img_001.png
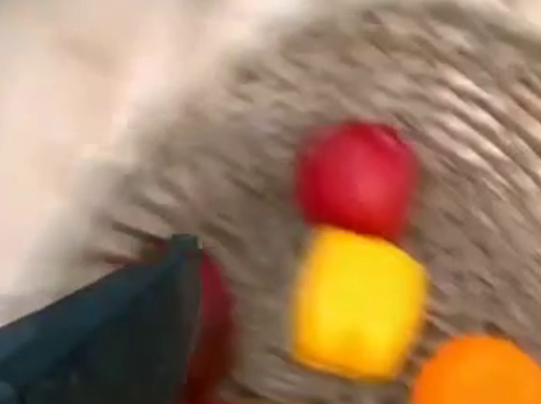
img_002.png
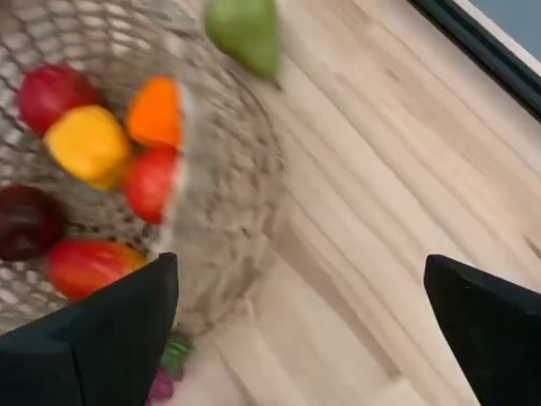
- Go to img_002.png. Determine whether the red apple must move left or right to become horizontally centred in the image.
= right
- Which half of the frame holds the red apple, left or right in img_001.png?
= right
